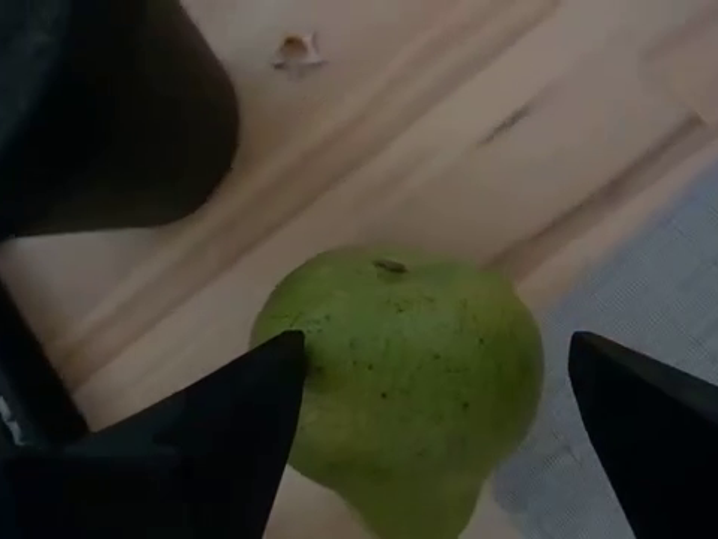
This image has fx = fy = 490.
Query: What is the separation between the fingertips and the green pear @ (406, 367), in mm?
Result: It's 9 mm.
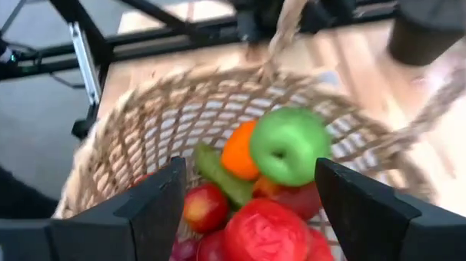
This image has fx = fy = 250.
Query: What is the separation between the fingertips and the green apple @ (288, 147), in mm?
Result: It's 126 mm.
